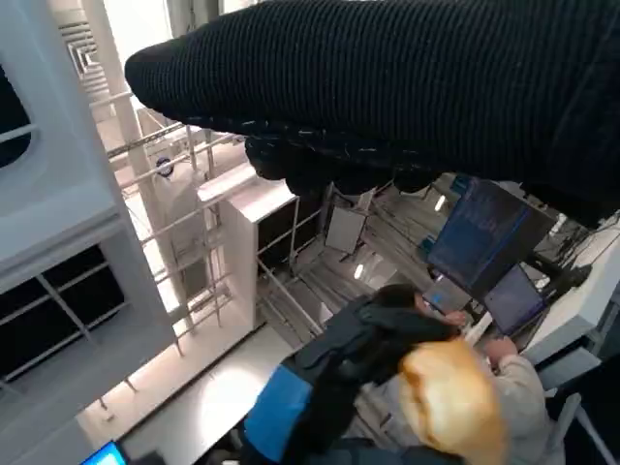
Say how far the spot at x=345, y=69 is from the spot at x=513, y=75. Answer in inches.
1.0 in.

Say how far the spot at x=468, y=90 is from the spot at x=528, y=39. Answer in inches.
0.4 in.

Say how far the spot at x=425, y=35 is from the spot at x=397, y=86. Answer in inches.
0.3 in.

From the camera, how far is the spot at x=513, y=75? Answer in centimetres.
5.7 cm.

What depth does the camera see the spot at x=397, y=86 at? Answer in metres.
0.065 m.

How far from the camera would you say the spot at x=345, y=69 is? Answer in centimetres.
6.6 cm.

